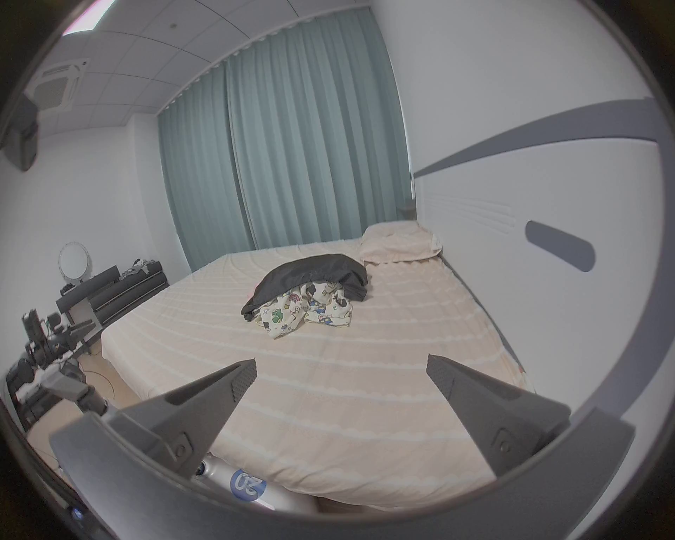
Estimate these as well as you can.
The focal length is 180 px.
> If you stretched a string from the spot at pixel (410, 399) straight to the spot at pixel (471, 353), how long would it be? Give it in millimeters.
They're about 182 millimeters apart.
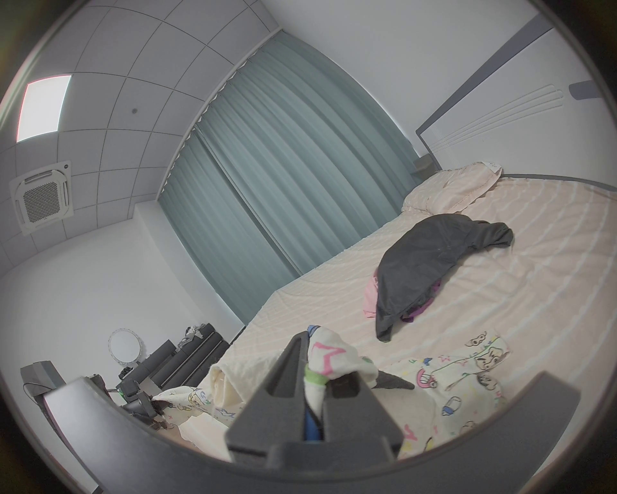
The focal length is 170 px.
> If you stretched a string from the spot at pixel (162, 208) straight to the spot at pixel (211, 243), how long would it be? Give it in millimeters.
They're about 1433 millimeters apart.
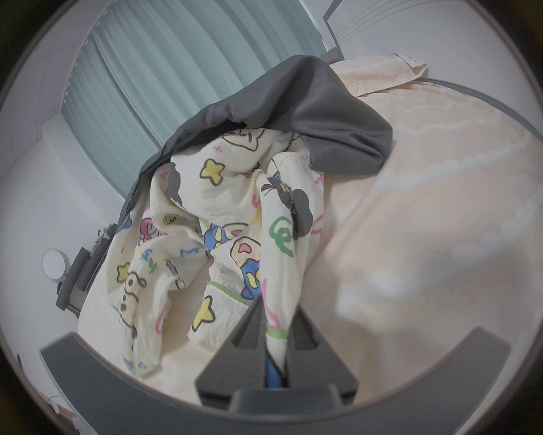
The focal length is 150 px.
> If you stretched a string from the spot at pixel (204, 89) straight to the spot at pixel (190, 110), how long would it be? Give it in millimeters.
They're about 228 millimeters apart.
